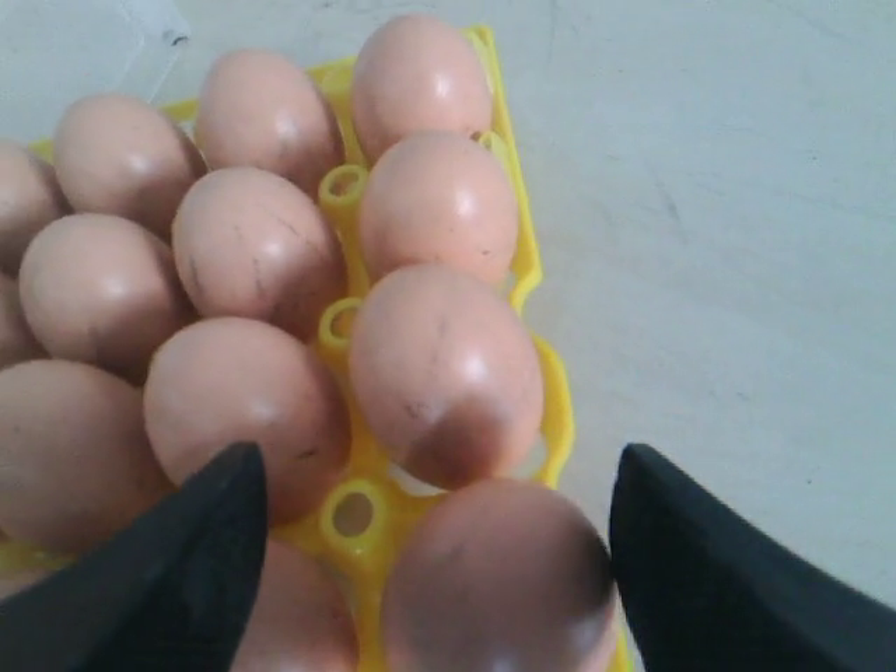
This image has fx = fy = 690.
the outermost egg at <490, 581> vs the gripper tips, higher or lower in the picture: lower
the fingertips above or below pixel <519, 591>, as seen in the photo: above
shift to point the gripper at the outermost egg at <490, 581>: 0.007m right, 0.005m down
